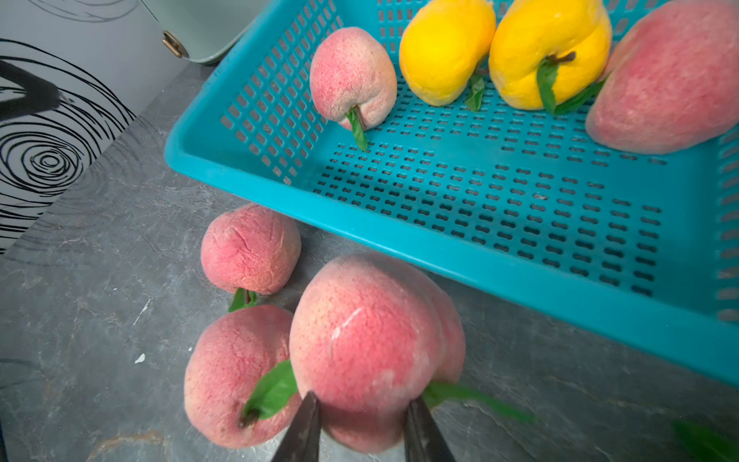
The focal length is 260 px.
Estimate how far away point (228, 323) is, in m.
0.15
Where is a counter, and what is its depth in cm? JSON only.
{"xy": [100, 279], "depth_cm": 30.1}
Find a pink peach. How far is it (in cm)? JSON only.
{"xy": [371, 352], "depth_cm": 8.4}
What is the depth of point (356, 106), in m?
0.23
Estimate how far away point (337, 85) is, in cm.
20.9
